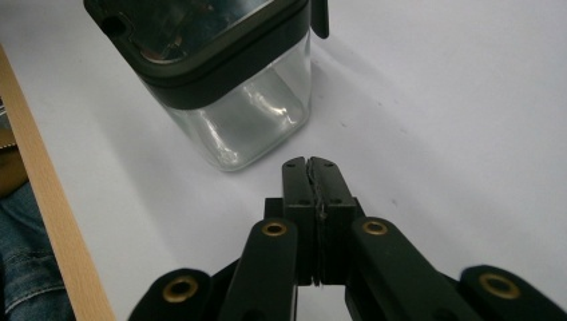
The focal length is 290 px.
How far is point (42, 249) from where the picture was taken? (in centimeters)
Approx. 22.6 cm.
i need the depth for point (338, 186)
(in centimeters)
Approx. 8.3 cm.
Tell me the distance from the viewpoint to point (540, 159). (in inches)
Approx. 6.1 in.
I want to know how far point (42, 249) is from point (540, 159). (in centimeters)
Approx. 34.3 cm.
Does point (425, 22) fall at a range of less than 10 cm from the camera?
Nope.
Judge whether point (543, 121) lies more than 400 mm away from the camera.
Nope.
